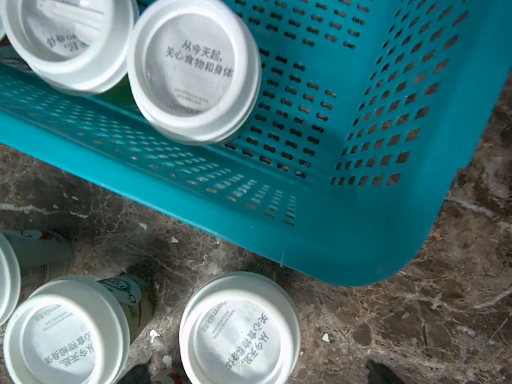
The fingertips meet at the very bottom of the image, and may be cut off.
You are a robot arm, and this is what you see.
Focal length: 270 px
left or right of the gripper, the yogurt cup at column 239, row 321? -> My answer: left.
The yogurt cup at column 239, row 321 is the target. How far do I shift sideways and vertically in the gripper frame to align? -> It's 0.010 m to the left and 0.032 m down.
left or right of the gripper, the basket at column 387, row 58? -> My answer: right.
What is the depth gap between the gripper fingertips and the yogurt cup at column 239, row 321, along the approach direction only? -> Looks like 0.054 m.
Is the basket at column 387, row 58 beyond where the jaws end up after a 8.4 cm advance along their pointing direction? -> Yep
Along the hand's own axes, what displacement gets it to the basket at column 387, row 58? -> In the end effector's own frame, reaching the basket at column 387, row 58 takes a move of 0.086 m to the right, 0.100 m up and 0.142 m forward.
